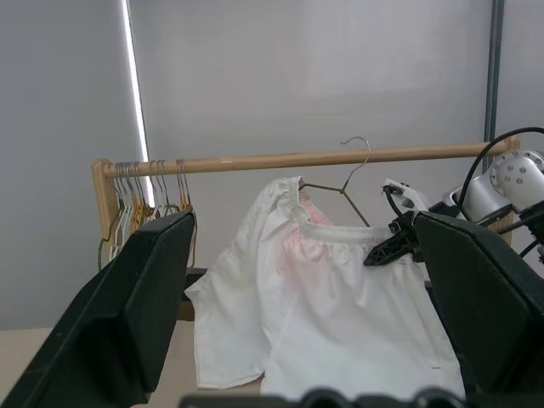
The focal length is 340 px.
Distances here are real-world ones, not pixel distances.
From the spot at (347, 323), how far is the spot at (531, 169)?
0.308 m.
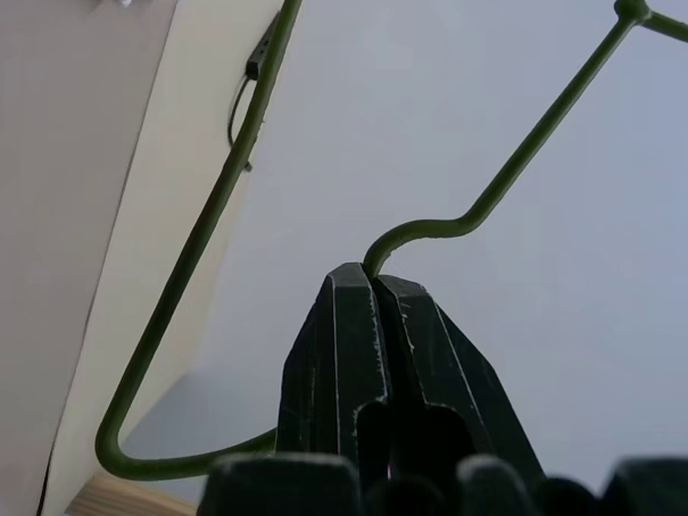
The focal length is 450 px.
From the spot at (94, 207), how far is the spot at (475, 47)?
0.529 m.
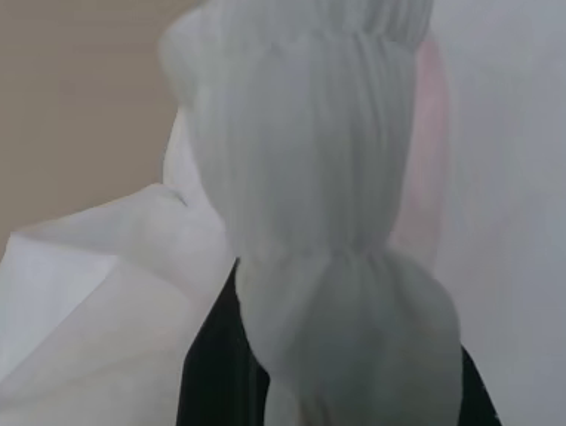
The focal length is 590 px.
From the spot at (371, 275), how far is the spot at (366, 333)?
0.006 m.
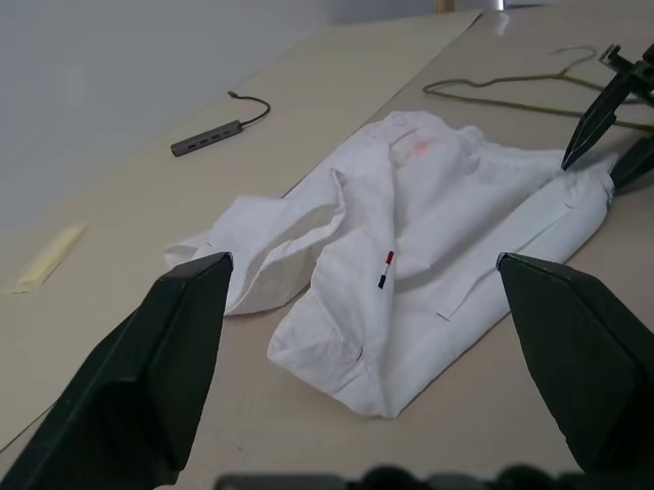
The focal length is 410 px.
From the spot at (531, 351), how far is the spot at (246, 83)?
0.884 m.
